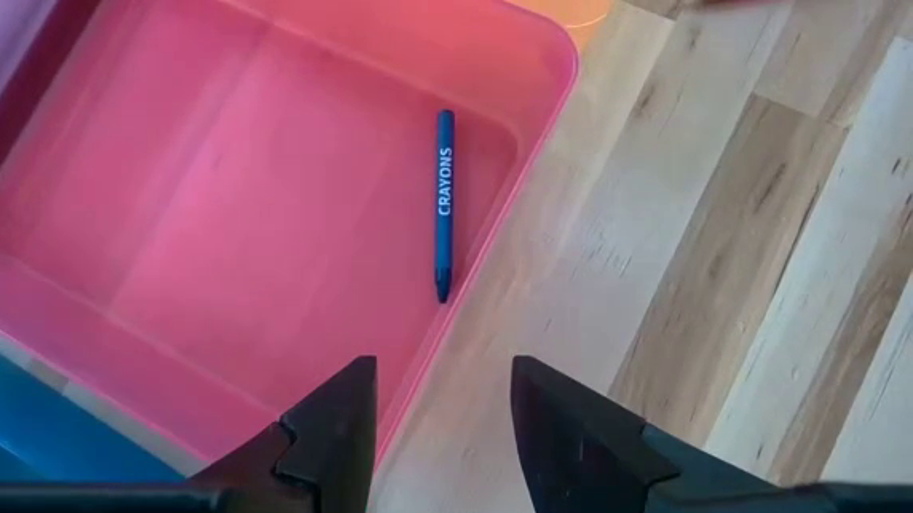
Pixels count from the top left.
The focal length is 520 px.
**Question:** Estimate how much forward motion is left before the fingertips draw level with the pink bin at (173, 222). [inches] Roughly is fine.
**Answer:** 6 in

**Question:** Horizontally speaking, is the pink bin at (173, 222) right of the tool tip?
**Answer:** nope

